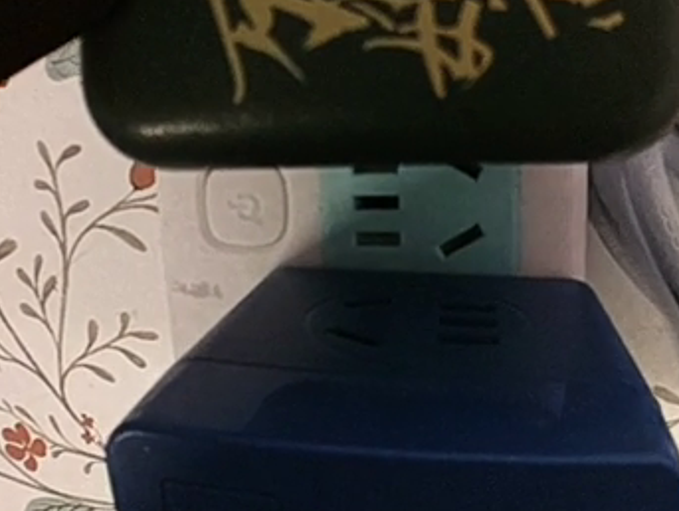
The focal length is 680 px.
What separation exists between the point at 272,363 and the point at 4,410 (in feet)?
0.466

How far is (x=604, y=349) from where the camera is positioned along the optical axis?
8.1 centimetres

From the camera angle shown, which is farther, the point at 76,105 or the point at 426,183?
the point at 76,105

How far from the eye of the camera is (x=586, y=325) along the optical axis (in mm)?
89

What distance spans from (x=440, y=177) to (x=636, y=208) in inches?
1.33

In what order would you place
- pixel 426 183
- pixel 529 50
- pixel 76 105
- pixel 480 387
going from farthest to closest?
pixel 76 105
pixel 426 183
pixel 480 387
pixel 529 50

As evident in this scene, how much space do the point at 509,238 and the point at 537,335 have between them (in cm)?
2.9

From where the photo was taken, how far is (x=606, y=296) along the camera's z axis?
5.46 inches

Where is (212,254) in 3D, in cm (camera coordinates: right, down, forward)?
(-2.3, 0.0, 12.2)

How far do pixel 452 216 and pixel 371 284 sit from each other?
0.018 m

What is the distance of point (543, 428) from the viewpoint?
62 mm

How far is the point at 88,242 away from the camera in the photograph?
0.162m

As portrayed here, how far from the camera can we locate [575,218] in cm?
10.9

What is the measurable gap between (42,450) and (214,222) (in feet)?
0.361

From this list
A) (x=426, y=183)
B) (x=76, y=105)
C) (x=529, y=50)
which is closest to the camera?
(x=529, y=50)

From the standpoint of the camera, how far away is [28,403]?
17.9 centimetres

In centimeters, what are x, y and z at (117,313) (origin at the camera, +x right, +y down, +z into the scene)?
(-5.6, 1.5, 16.5)

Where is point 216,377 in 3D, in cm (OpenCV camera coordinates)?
(-1.4, 1.4, 7.5)

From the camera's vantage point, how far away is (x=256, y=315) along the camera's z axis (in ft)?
0.309

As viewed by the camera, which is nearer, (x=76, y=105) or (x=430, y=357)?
(x=430, y=357)

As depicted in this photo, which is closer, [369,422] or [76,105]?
[369,422]

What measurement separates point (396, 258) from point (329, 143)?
62 mm

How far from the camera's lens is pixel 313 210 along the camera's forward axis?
11.6 centimetres
